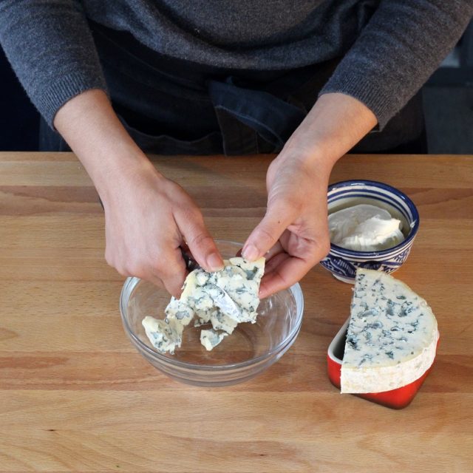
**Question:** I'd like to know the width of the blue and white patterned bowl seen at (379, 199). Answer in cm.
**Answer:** 11 cm

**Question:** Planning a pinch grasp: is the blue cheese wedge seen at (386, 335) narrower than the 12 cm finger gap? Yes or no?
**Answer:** yes

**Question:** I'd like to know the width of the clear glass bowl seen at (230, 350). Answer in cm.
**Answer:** 17 cm

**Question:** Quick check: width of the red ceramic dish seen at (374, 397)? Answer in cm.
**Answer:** 9 cm

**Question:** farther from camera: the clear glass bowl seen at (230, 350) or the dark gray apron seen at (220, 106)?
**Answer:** the dark gray apron

